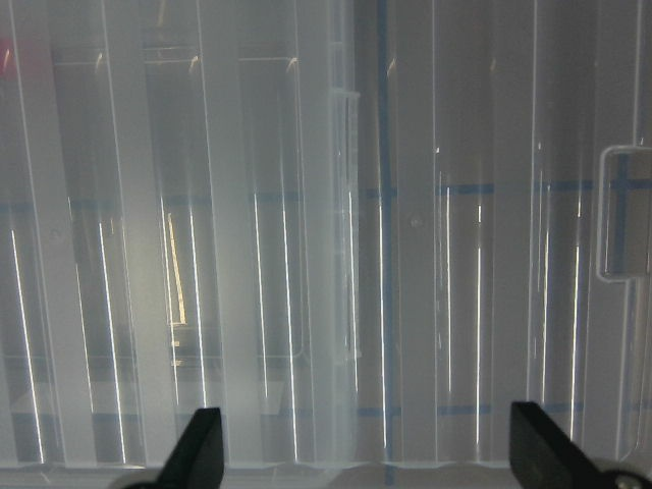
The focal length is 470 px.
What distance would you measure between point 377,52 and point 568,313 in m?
0.33

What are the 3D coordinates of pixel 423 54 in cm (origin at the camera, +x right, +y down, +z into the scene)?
(9.3, -18.6, 46.4)

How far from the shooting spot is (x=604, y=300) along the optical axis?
49.3 cm

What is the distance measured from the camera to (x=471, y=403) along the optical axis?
0.51 metres

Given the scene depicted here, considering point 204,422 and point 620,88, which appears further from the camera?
point 620,88

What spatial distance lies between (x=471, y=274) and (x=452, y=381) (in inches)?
4.65

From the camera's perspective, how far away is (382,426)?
20.38 inches

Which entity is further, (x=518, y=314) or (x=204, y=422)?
(x=518, y=314)

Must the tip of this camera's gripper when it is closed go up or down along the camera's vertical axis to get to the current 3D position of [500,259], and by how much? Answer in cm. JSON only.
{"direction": "up", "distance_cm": 4.2}

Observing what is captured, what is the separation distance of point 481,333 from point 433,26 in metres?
0.31

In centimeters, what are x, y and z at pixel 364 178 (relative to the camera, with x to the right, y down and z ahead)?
(3.7, -6.7, 48.2)

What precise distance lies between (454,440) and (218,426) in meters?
0.44

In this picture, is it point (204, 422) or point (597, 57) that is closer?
point (204, 422)

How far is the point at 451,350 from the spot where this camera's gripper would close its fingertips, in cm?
36.9

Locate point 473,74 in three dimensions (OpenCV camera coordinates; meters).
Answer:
(0.143, -0.167, 0.466)

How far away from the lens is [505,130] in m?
0.47

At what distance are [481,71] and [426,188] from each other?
0.12 metres

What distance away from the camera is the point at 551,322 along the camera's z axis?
498mm

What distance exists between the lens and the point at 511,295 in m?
0.49

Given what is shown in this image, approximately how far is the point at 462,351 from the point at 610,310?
160mm

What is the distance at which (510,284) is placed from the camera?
0.49 metres

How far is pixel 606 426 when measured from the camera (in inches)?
20.18

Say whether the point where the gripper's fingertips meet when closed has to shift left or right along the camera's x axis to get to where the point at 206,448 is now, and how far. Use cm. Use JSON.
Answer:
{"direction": "left", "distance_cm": 4.5}

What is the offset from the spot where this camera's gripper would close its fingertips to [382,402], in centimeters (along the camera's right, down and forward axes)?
(4.7, 11.4, 35.4)

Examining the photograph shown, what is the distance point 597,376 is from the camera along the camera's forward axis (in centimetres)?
50.5
